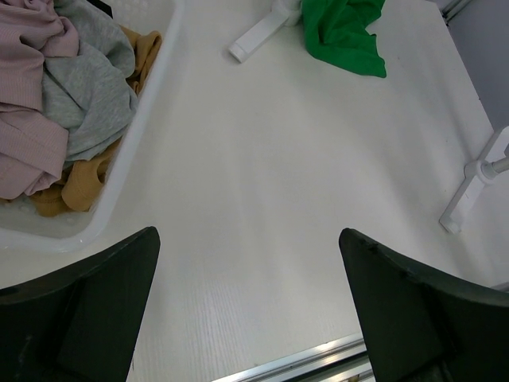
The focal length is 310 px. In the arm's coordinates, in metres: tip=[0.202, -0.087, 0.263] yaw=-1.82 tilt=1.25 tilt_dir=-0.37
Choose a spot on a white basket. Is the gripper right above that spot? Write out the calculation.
White basket: pixel (24, 236)
Going straight down, the gripper lands at: (180, 280)
Gap right in the picture ≈ -0.141 m
Gap up in the picture ≈ 0.019 m
Picture right, in the arm's axes = (cos(yaw), sin(yaw)) = (cos(-1.82), sin(-1.82)) = (-0.247, -0.969)
Picture up, in the arm's axes = (-sin(yaw), cos(yaw)) = (0.969, -0.247)
Move = gap right × picture right + gap up × picture up = -0.141 × (-0.247, -0.969) + 0.019 × (0.969, -0.247) = (0.053, 0.132) m
Goal = tip + move = (0.202, -0.087) + (0.053, 0.132) = (0.255, 0.045) m
Distance to move = √(0.053² + 0.132²) = 0.142 m
Lined up (within 0.02 m)? 0.142 ≥ 0.02, so no
